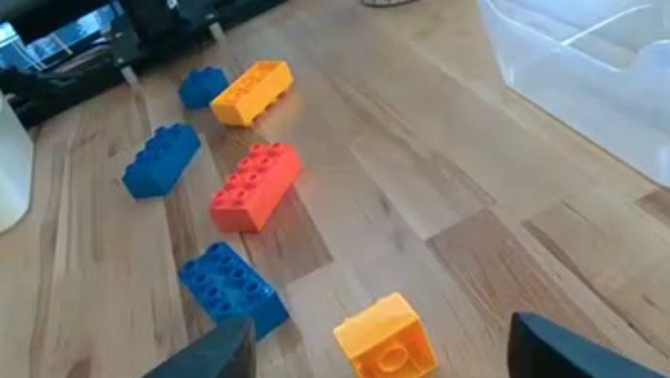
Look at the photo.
Prompt: Which of the blue block located at (232, 291) or the red-orange block located at (245, 202) leaves more empty space between itself and the bottom of the image?
A. the red-orange block
B. the blue block
Response: A. the red-orange block

Prompt: To push the red-orange block located at (245, 202) toward the small orange block located at (380, 335), should I put my hand on the right or left side of the red-orange block located at (245, 202), as seen from the camera?
A. left
B. right
Response: A. left

Prompt: Stretching a string straight from the camera to each, which of the red-orange block located at (245, 202) or the small orange block located at (380, 335) needs less string?
A. the red-orange block
B. the small orange block
Response: B. the small orange block

Prompt: Which direction, right or left as seen in the image, should the small orange block located at (380, 335) be nudged to get it farther from the blue block located at (232, 291)?
A. right
B. left
Response: A. right

Prompt: If the robot must leave behind whichever item appears nearer the top of the photo, which of the blue block located at (232, 291) or the red-orange block located at (245, 202) does it take?
A. the red-orange block
B. the blue block
Response: B. the blue block

